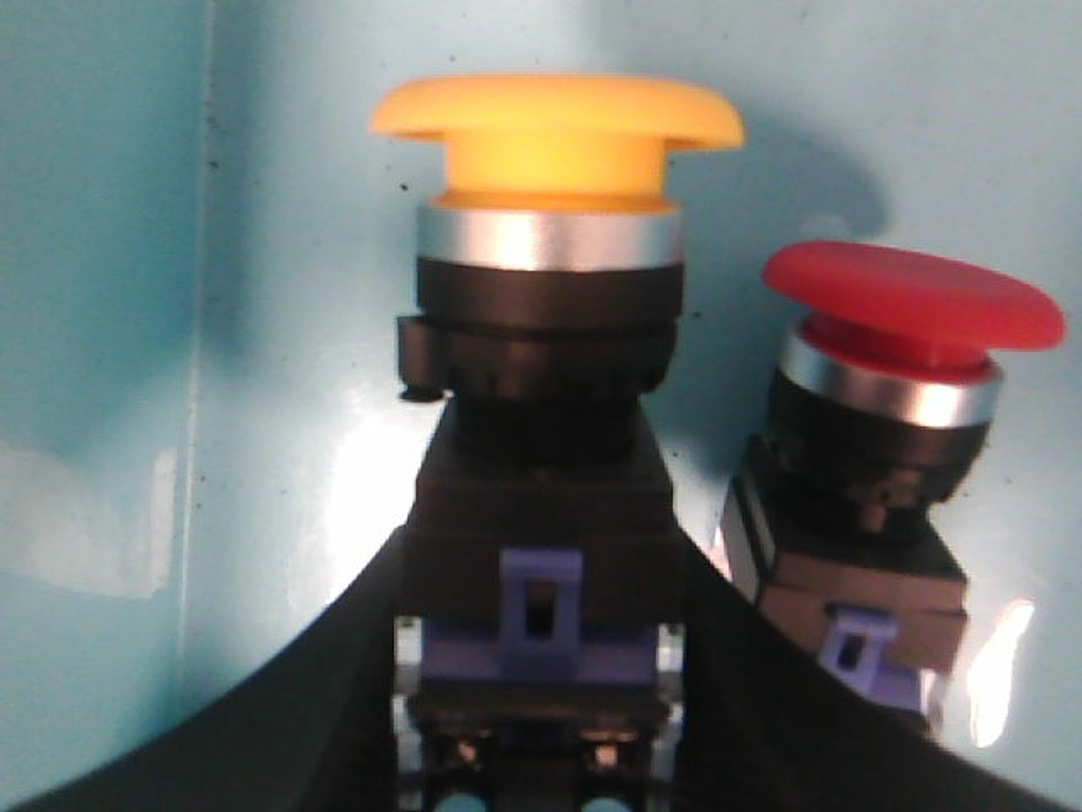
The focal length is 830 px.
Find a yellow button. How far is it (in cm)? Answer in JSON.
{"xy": [531, 139], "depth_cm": 8.3}
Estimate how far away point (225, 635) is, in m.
0.172
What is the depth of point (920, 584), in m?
0.115
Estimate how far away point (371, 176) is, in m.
0.151
